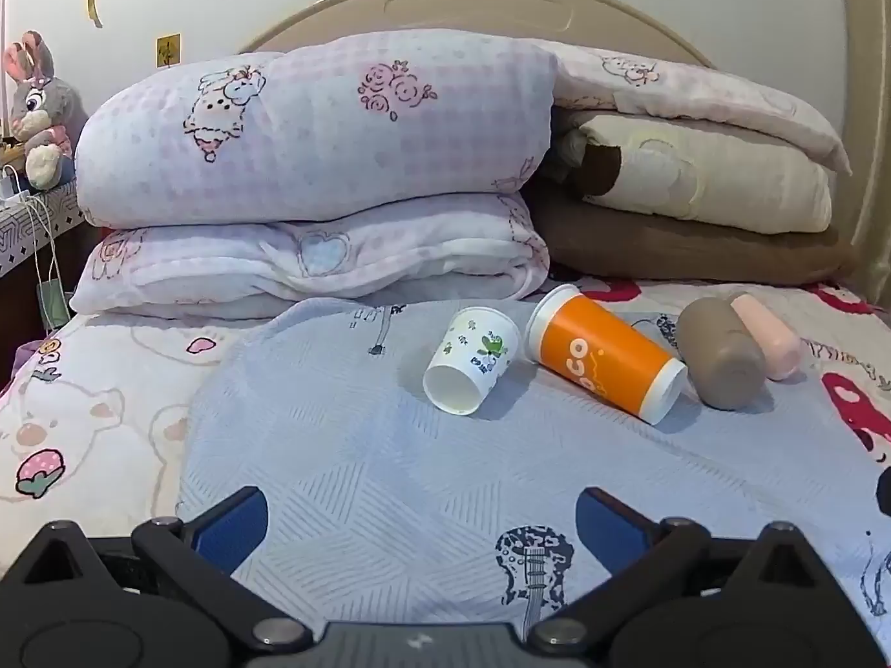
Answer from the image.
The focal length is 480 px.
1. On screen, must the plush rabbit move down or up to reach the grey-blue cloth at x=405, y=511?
Down.
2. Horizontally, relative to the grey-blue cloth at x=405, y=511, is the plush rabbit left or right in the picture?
Left.
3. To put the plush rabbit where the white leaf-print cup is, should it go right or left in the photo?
Right.
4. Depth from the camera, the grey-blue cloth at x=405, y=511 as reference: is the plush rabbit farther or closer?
Farther.
